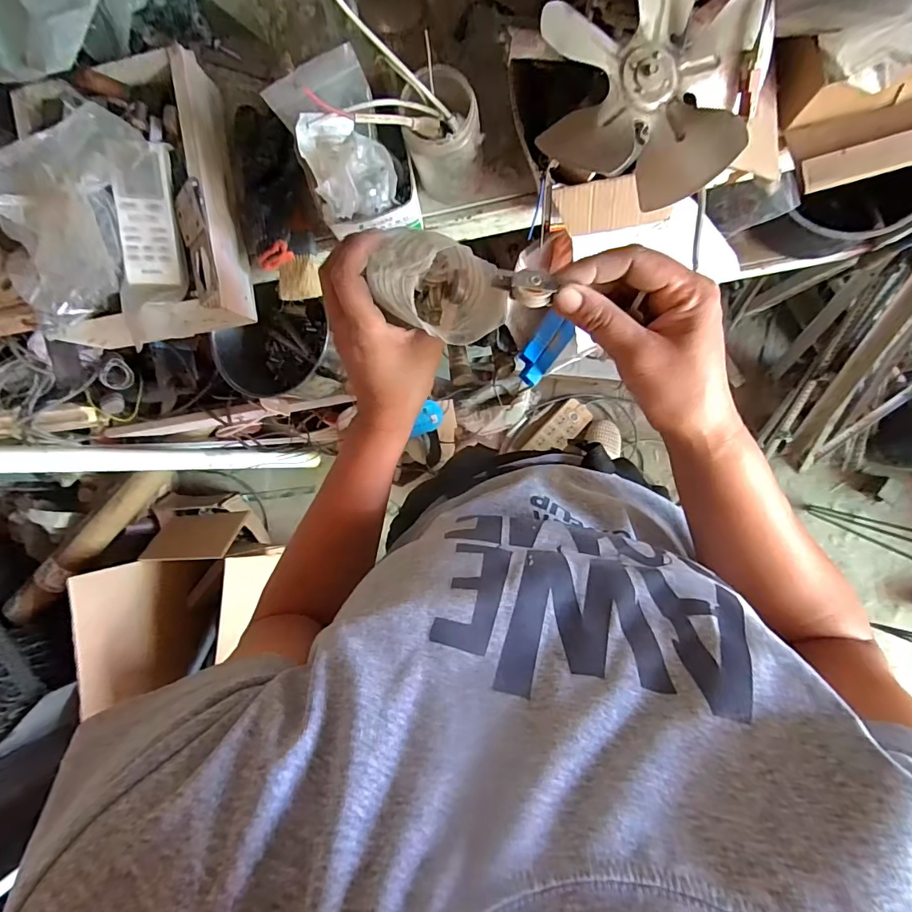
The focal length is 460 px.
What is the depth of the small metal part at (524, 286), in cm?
26.9
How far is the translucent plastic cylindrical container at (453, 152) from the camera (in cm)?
40.9
